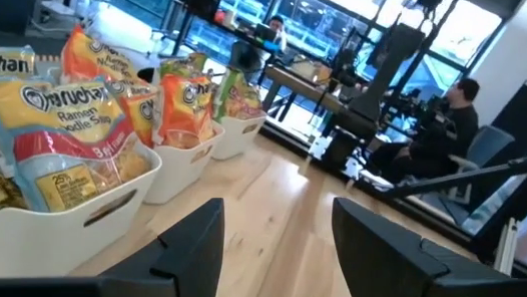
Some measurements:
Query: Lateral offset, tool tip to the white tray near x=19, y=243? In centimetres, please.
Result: It's 15.6 cm left.
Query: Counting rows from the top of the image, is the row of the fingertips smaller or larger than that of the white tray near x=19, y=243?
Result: The row number is smaller for the fingertips.
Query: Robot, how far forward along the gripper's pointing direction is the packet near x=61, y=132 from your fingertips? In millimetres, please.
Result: It's 120 mm.
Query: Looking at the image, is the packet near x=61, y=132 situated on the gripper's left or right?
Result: Confirmed: left.
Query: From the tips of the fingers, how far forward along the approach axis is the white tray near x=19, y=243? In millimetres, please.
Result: 76 mm in the pointing direction.
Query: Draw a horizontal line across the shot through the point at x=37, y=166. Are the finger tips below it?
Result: Yes.
